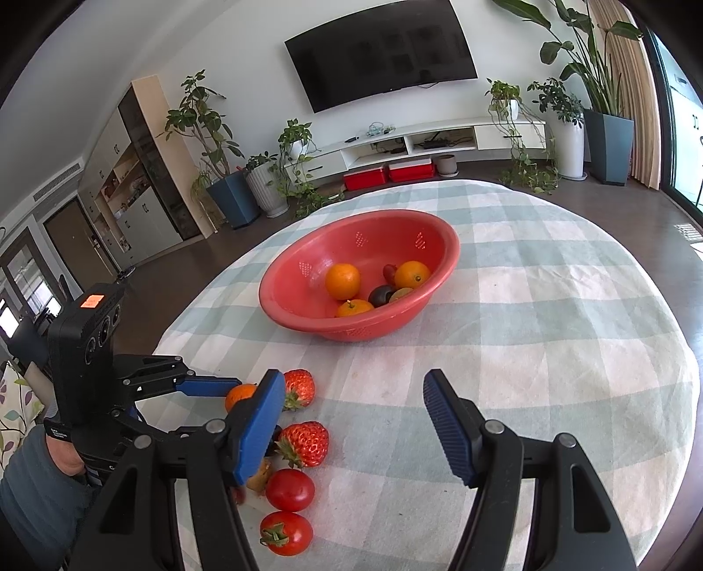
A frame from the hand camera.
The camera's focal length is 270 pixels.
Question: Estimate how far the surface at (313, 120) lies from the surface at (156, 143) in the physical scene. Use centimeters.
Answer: 187 cm

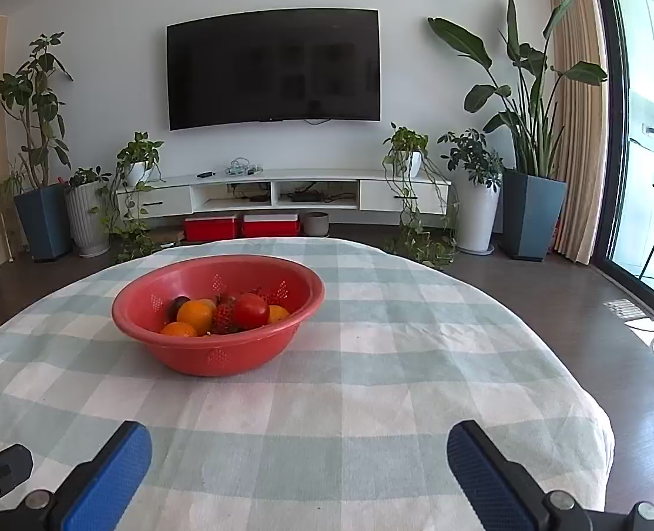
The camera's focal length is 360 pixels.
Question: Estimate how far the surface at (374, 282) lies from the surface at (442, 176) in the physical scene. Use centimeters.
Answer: 182 cm

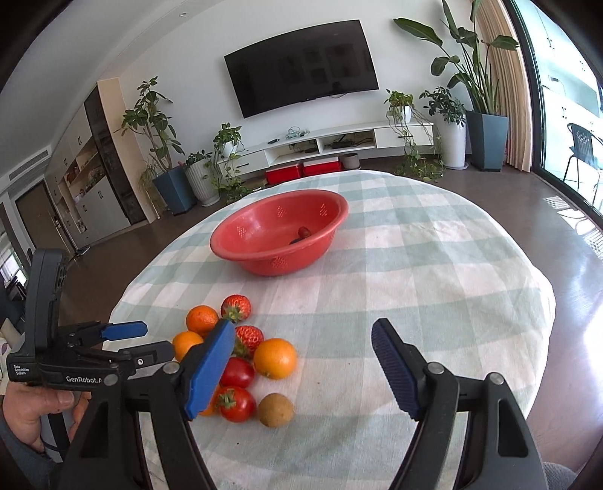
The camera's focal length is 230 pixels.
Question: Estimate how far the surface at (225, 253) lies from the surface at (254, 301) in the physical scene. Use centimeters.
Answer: 7 cm

